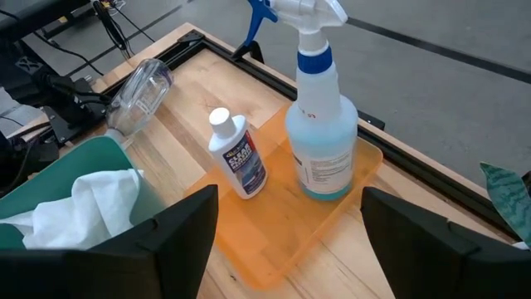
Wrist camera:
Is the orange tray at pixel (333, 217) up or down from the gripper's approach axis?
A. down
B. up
A.
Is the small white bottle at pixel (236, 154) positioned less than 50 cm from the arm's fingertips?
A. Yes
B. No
A.
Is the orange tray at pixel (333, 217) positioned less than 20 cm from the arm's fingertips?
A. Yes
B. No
B.
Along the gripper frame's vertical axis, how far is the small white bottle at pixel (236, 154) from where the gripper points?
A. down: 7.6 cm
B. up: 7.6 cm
A.
